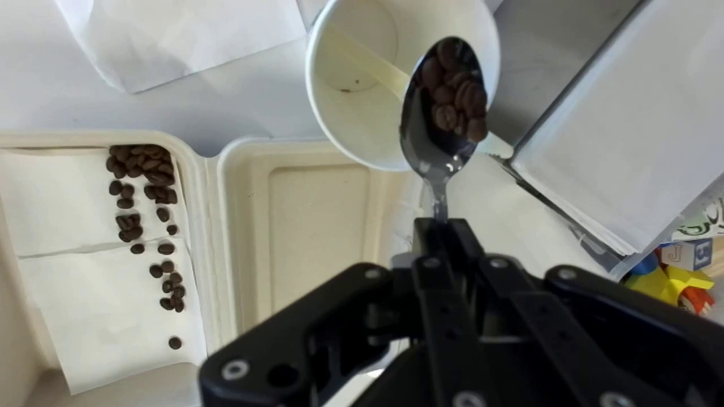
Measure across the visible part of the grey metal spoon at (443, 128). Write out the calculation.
Physical size ~ 6.9 cm
Opposite edges: (443, 38), (443, 222)
Size in the image = 222 - 38 = 184 px
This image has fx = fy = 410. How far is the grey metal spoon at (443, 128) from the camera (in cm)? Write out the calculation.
Distance = focal length * physical size / size in the image = 410 * 6.9 / 184 = 15.4 cm
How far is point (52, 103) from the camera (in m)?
0.252
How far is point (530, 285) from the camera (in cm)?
11.6
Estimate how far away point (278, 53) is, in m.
0.274
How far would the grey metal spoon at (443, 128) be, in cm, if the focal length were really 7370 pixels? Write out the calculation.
Distance = focal length * physical size / size in the image = 7370 * 6.9 / 184 = 276.4 cm
